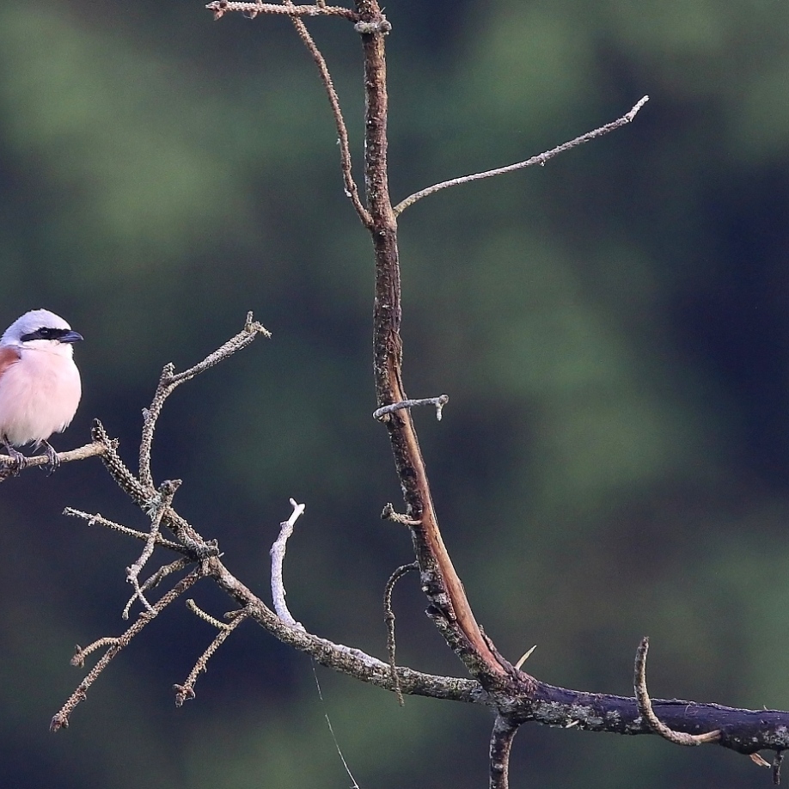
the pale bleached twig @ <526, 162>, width Approximately 0.6cm.
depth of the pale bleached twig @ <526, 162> 153.5cm or so.
